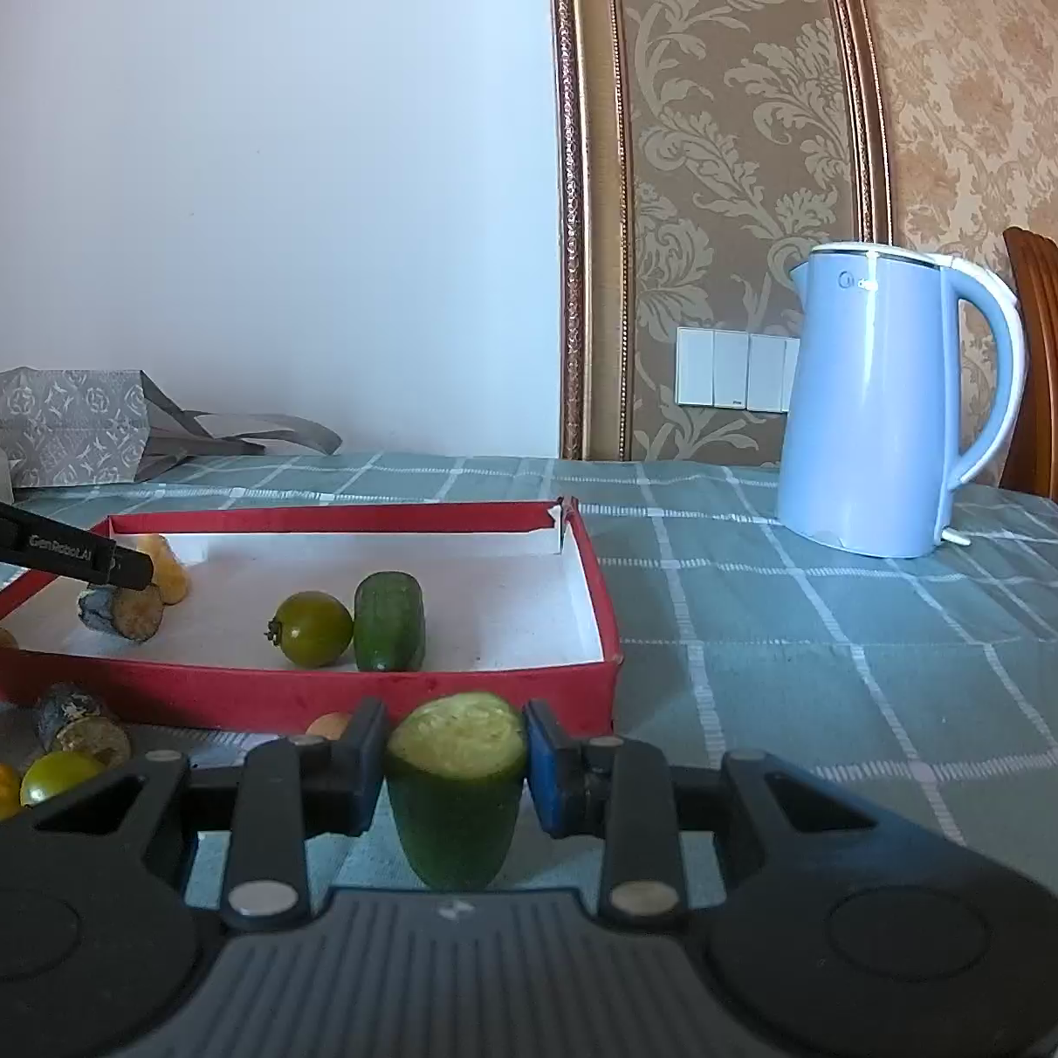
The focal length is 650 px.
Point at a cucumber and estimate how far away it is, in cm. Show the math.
Location: (388, 608)
Opposite edges: (353, 621), (424, 621)
Apparent span = 424 - 353 = 71 px
Physical span ≈ 3.2 cm
Distance from the camera = focal length · physical span / apparent span = 650 · 3.2 / 71 = 29.3 cm
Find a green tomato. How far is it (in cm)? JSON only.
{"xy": [53, 773], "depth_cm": 17.7}
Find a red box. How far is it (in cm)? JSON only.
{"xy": [509, 577], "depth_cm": 37.8}
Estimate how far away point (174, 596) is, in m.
0.351
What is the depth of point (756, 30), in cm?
52.8
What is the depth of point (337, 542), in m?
0.412
